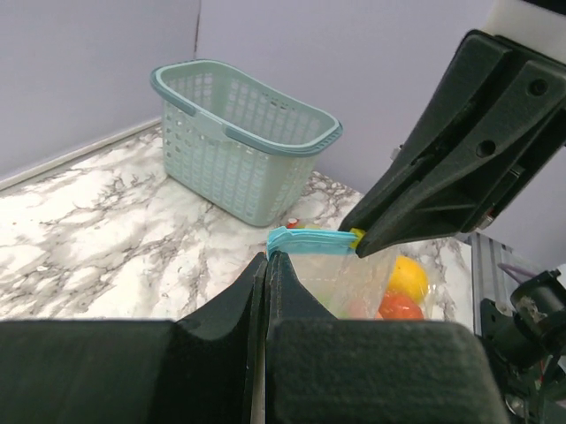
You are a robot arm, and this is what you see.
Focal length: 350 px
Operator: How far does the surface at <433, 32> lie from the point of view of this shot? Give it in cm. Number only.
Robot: 60.2
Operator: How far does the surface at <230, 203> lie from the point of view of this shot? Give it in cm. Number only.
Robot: 57.1
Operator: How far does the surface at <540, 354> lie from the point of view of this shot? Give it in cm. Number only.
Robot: 46.6
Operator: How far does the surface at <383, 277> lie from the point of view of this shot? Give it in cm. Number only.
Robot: 21.8
